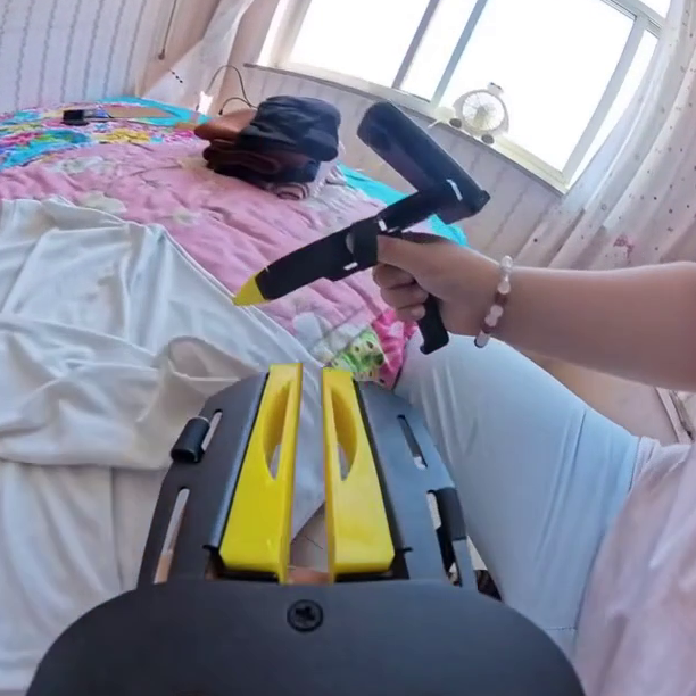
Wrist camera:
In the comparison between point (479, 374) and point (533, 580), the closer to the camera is point (533, 580).
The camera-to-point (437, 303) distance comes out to 26.2 cm.
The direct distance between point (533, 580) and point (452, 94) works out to 218.5 cm.
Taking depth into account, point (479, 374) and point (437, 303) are 20.6 cm apart.
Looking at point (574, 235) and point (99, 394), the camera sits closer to point (99, 394).
